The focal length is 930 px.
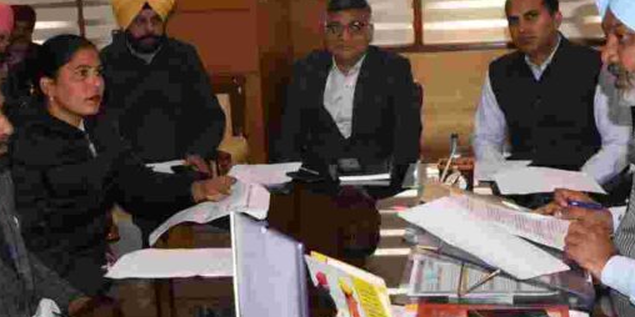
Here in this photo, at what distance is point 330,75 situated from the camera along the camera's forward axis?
3.92m

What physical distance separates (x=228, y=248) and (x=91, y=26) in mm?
4241

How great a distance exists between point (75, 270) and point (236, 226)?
1061mm

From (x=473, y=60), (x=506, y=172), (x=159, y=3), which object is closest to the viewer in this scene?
(x=506, y=172)

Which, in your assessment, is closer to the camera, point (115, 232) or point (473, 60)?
point (115, 232)

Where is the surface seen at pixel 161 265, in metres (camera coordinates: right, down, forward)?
(-0.35, 0.24, 2.11)

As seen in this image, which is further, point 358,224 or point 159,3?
point 159,3

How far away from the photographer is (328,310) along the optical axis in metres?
1.70

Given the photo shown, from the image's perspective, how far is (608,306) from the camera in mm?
1722

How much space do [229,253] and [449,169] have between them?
0.94 m

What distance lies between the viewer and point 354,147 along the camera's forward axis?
12.3 ft

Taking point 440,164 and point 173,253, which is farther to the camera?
point 440,164

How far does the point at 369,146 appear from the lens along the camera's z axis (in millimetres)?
3739

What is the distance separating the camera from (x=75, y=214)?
101 inches

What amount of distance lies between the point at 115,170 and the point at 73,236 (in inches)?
13.0

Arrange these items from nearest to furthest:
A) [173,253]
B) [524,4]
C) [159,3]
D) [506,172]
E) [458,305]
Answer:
[458,305] → [173,253] → [506,172] → [524,4] → [159,3]

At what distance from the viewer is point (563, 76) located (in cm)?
361

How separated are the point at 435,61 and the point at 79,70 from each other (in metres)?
3.27

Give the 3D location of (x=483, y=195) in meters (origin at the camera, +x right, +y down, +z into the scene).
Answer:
(0.45, 0.10, 2.52)

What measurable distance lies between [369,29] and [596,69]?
2.99 feet

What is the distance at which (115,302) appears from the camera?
1.89m

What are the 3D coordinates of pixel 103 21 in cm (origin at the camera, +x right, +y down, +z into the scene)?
(-140, -89, 610)

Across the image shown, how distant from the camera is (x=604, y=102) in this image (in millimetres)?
3398
